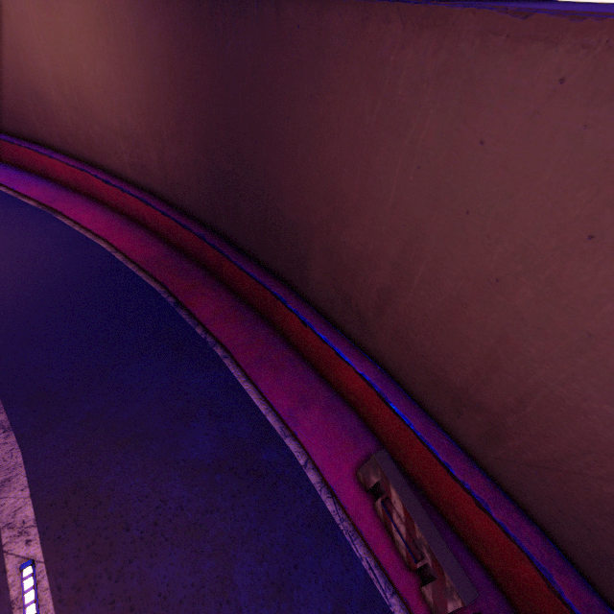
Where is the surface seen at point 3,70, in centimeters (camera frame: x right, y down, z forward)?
(-1300, -1012, 1314)

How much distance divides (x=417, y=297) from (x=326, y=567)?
524cm

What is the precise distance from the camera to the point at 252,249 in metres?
9.88

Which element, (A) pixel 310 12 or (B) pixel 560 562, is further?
(A) pixel 310 12

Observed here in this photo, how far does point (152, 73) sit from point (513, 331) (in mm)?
11875

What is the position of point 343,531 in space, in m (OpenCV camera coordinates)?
(0.72, 4.41, 6.01)

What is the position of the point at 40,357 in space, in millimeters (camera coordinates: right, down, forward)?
(-6846, 1295, 7895)

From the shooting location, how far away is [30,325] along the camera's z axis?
858cm

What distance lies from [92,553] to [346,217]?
7.76m

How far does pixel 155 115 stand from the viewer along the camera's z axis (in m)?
10.2

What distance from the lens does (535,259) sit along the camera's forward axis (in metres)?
4.18

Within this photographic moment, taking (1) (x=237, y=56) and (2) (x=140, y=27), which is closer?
(1) (x=237, y=56)

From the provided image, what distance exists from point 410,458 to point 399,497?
112 cm

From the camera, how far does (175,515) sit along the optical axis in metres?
5.81

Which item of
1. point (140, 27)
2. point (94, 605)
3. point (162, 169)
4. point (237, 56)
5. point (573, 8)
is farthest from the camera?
point (162, 169)

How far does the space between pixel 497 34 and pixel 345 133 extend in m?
2.69

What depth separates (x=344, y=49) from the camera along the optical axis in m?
5.34

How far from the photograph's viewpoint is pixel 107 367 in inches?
313

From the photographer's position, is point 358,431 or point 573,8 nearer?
point 573,8

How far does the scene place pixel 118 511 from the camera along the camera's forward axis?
5.73m

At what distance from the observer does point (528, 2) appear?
11.9 ft

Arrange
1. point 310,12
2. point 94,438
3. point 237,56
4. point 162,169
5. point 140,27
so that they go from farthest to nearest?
point 162,169 > point 140,27 > point 237,56 > point 94,438 > point 310,12

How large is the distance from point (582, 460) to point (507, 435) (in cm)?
100
